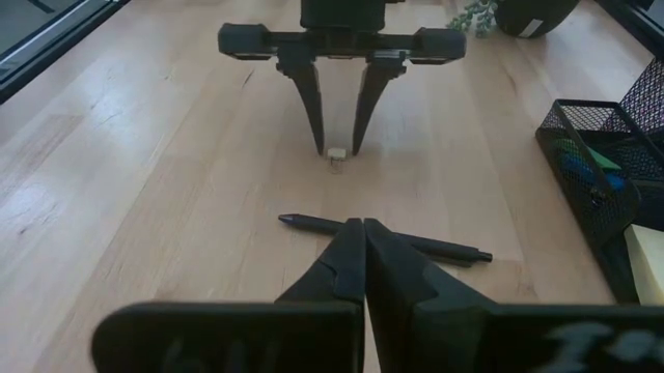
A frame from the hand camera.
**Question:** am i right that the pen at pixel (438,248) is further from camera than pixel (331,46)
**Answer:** No

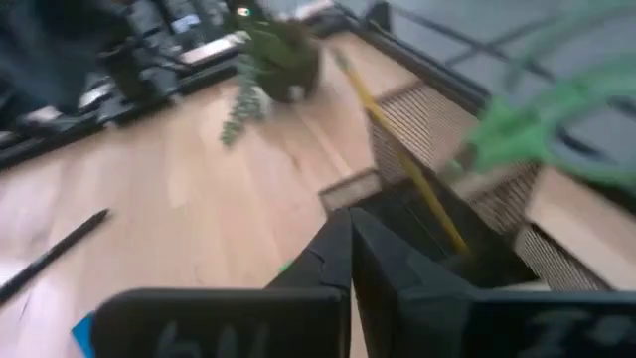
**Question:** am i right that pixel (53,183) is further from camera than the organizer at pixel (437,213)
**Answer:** Yes

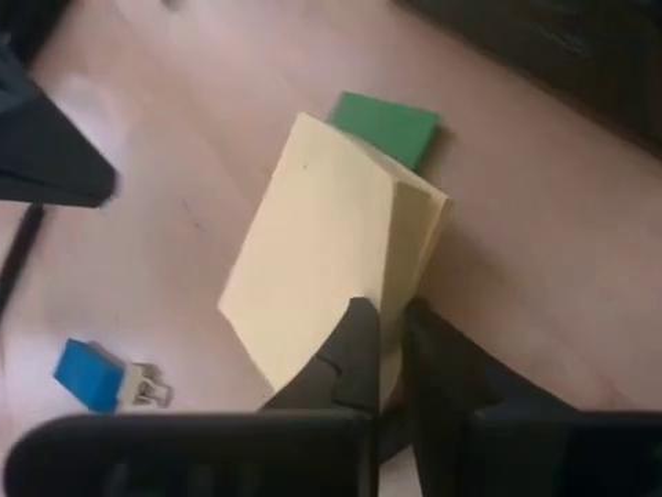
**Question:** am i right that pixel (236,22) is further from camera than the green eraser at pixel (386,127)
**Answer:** Yes

